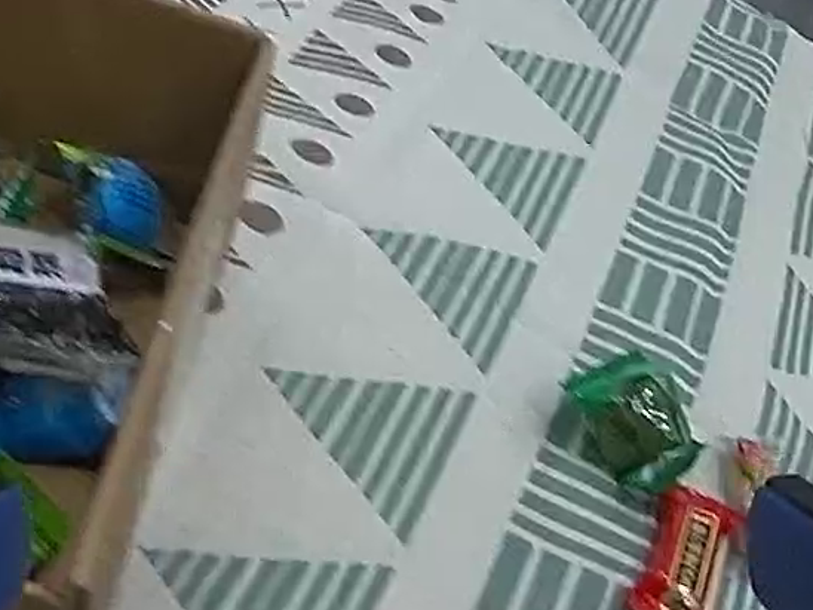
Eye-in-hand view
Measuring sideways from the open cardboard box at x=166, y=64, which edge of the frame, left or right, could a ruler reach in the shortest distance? Left
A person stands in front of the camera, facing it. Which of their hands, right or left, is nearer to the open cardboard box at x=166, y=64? Right
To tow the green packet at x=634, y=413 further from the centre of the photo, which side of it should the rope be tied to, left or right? Right
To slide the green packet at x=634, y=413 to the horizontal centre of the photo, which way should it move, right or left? Left
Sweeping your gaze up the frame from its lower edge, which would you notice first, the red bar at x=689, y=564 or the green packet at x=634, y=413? The red bar
